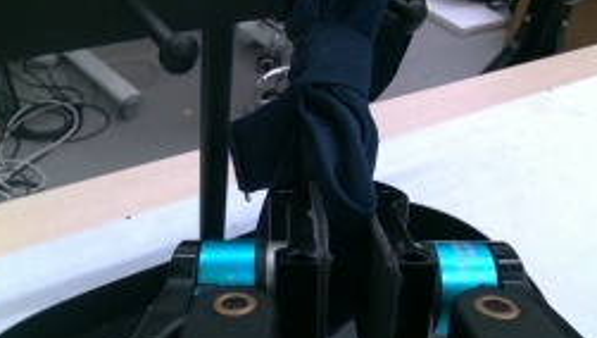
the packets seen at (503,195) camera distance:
packets not found
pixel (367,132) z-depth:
0.111 m
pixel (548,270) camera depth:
0.321 m
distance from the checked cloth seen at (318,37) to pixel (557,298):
checked cloth not found
